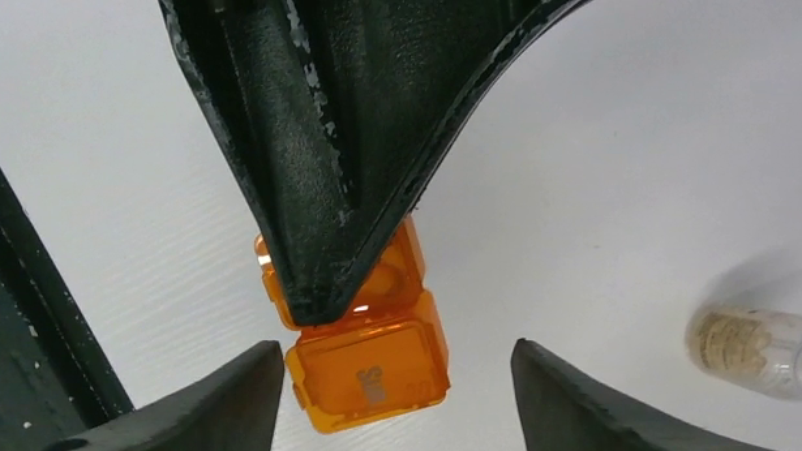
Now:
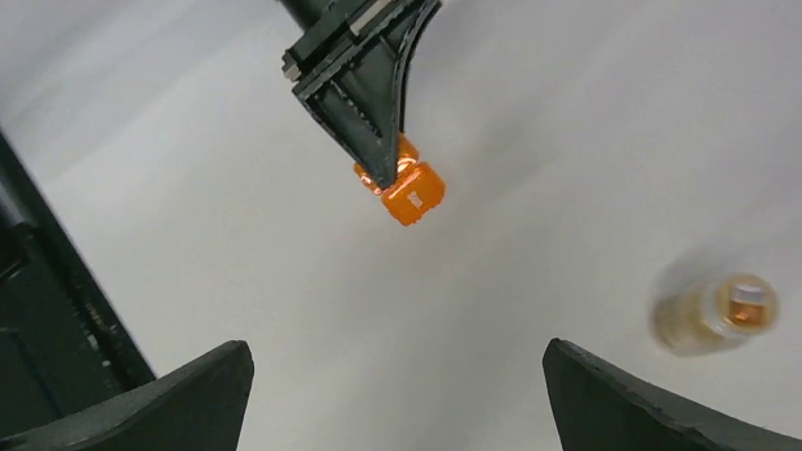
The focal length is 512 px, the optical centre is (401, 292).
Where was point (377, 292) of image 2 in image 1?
hidden
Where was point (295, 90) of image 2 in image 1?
out of view
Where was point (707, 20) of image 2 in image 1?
out of view
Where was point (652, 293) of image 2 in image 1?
[704, 296]
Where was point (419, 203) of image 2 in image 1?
moved
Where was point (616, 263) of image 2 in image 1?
[678, 251]
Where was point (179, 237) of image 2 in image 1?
[101, 45]
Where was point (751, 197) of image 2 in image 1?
out of view
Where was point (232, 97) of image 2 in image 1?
out of view
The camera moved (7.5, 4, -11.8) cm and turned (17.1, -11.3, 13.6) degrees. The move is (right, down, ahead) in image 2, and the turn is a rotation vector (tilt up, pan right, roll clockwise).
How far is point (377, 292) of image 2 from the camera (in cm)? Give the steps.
Match in image 1: hidden, so can't triangulate
Depth by eye: about 43.8 cm
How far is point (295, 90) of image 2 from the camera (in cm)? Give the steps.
Match in image 1: out of view, so can't triangulate
Depth by eye: about 30.8 cm
